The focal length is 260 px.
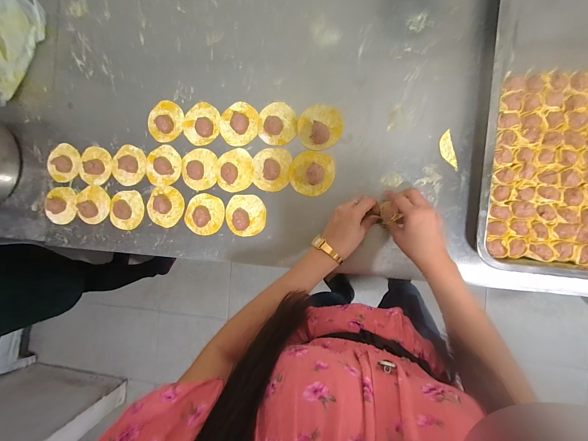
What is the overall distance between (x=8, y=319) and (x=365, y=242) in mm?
1166

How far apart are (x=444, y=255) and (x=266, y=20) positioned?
1.727ft

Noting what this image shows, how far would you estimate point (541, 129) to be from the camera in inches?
15.87

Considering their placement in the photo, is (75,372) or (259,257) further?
(75,372)

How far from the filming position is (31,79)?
57.5 centimetres

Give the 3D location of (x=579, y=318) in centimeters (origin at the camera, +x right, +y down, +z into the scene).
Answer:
(113.7, 39.2, 105.7)

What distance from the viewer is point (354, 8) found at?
0.479 m

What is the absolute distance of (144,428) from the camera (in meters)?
0.196

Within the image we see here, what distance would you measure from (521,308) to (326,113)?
1203 millimetres

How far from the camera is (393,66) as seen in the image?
0.469m

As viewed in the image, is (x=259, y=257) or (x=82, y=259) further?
(x=82, y=259)

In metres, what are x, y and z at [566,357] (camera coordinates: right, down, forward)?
(1.094, 0.548, 1.063)

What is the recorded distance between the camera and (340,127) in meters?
0.488

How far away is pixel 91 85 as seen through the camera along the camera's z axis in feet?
1.865

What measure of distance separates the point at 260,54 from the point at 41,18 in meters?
0.490

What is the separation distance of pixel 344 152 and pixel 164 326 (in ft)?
4.462

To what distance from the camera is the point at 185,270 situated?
1.325 metres

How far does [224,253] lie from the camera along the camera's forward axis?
0.529 meters

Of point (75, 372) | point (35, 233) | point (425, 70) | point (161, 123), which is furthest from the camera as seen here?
point (75, 372)

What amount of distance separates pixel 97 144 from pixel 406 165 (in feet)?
2.068

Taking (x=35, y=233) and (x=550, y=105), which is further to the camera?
(x=35, y=233)

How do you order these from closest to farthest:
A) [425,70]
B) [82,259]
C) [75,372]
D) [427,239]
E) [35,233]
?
[427,239] → [425,70] → [35,233] → [82,259] → [75,372]

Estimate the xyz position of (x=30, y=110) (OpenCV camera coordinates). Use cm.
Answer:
(-56.7, -23.7, 57.1)
